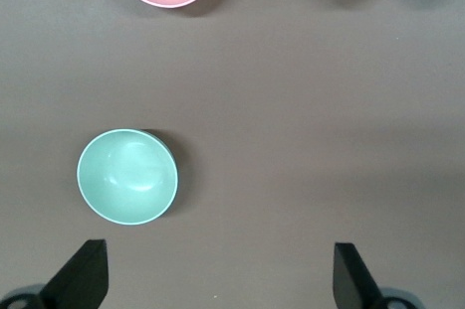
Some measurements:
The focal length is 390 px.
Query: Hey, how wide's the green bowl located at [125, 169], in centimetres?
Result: It measures about 13.5 cm.
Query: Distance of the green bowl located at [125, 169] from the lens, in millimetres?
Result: Close to 568 mm.
